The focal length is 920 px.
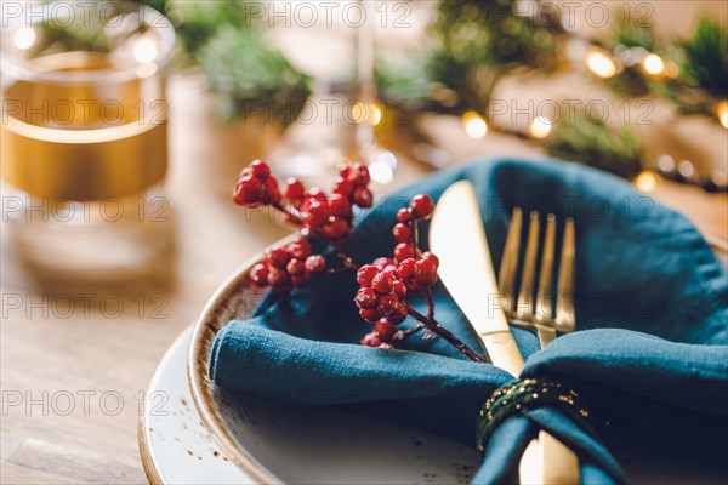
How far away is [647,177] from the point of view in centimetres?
66

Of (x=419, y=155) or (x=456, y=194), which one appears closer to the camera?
(x=456, y=194)

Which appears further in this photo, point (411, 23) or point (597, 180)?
point (411, 23)

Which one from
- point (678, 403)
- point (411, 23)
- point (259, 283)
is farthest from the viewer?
point (411, 23)

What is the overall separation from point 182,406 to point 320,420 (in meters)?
0.07

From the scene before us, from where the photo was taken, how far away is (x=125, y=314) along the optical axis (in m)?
0.55

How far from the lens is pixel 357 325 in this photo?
0.44m

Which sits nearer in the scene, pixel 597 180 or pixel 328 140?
pixel 597 180

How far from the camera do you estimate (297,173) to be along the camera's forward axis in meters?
0.70

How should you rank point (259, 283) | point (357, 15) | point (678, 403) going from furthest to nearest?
1. point (357, 15)
2. point (259, 283)
3. point (678, 403)

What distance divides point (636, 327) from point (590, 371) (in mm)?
106

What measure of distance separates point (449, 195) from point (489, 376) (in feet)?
0.47

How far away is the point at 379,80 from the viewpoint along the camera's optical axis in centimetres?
77

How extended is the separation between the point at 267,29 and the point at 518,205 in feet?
1.30

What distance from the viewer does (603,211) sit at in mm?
496

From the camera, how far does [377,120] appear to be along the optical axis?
0.75m

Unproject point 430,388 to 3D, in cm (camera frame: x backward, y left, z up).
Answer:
(-37, -3, -6)

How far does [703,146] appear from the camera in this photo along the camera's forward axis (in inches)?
28.8

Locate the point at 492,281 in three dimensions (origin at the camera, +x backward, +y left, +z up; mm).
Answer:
(-434, -60, -19)

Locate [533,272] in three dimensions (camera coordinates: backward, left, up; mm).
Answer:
(-480, -88, -15)

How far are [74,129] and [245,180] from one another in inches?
10.0

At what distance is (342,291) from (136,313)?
0.16m

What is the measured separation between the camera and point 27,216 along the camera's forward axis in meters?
0.63
